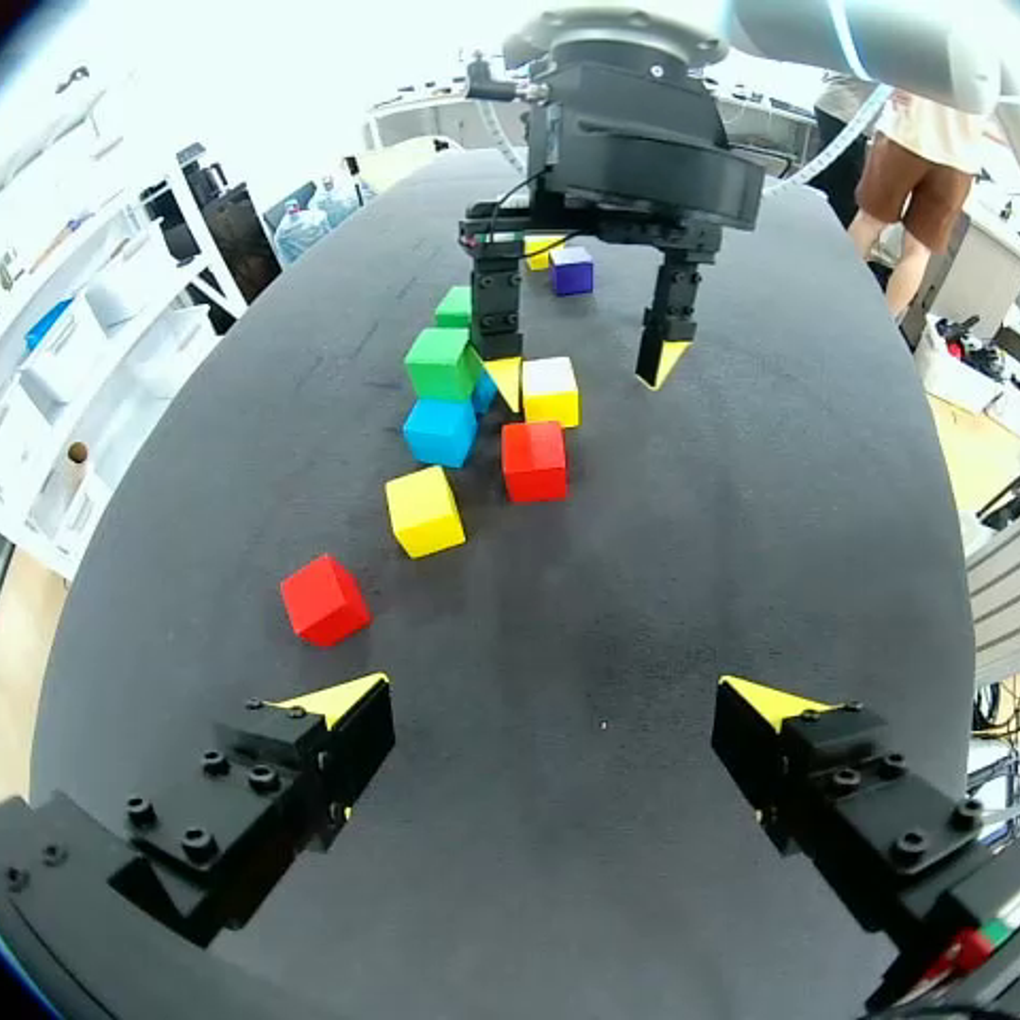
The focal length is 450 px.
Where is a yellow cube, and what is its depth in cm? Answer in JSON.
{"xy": [426, 519], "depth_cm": 20.4}
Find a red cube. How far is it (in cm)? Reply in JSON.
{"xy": [326, 606], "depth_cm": 18.5}
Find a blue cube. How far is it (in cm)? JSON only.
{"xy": [438, 430], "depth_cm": 22.8}
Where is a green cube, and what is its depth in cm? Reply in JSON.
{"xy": [443, 366], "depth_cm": 21.5}
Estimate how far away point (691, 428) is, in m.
0.258
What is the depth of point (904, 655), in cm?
18.1
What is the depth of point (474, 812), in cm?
16.4
